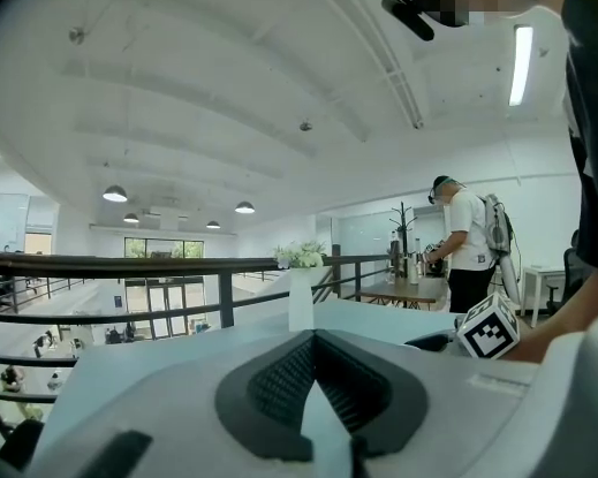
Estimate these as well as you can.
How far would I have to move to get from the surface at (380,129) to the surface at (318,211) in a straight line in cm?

about 237 cm

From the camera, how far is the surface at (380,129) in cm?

about 313 cm

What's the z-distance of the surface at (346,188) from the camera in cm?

about 377 cm

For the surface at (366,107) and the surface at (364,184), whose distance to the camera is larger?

the surface at (364,184)

